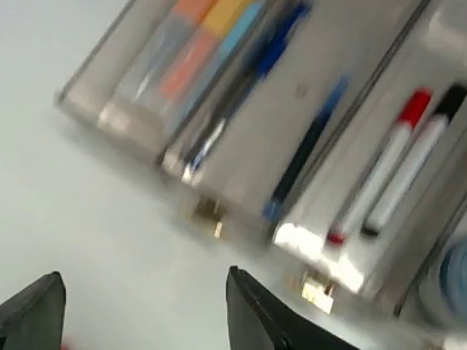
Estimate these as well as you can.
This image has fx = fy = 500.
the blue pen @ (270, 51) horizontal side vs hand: right
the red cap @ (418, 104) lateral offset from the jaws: 18 centimetres to the right
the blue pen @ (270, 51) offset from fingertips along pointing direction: 23 centimetres
